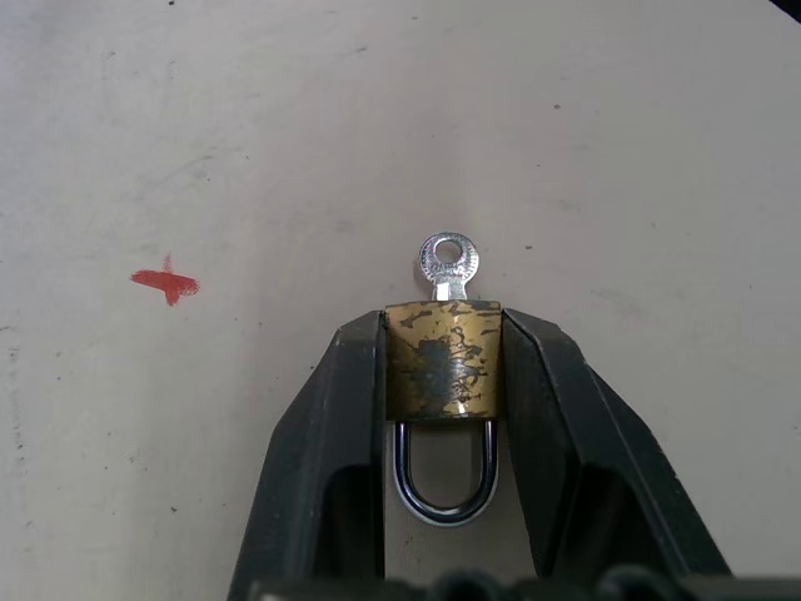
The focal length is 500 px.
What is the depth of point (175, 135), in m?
0.127
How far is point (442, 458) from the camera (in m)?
0.096
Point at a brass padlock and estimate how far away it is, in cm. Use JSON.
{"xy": [443, 341], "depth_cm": 8.8}
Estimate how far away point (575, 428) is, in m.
0.063
